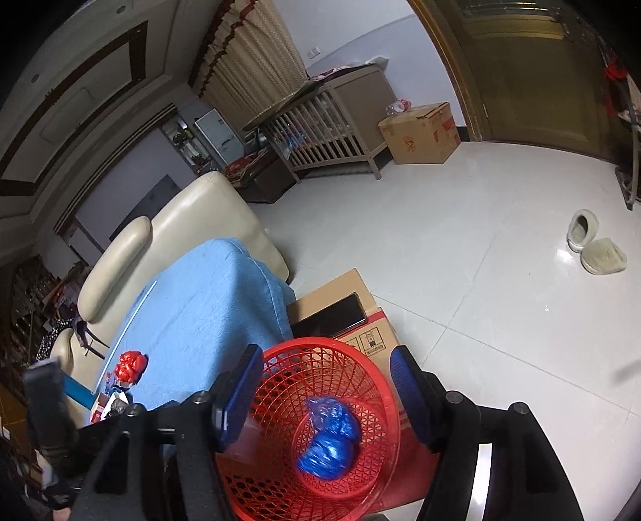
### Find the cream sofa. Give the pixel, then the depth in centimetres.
x=192, y=217, 84cm

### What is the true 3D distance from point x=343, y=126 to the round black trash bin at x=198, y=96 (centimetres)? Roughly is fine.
Not in the image

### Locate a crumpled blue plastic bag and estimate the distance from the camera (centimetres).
x=329, y=439, 25cm

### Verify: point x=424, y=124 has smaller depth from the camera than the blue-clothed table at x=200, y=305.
No

